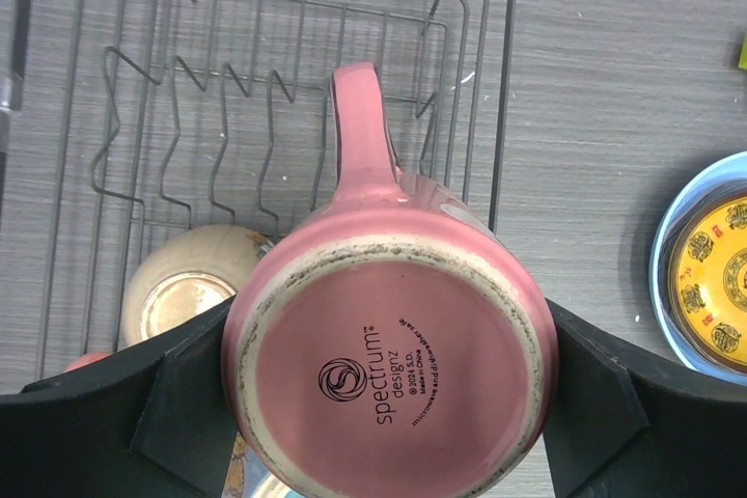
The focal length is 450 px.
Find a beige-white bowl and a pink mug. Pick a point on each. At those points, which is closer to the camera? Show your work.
Beige-white bowl: pixel (196, 270), depth ≈ 25.1 cm
Pink mug: pixel (391, 348), depth ≈ 10.0 cm
Compare the depths: 10.0 < 25.1
Closer to the camera: pink mug
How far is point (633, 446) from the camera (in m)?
0.08
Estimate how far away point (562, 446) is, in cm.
10.7
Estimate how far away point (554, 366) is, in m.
0.11
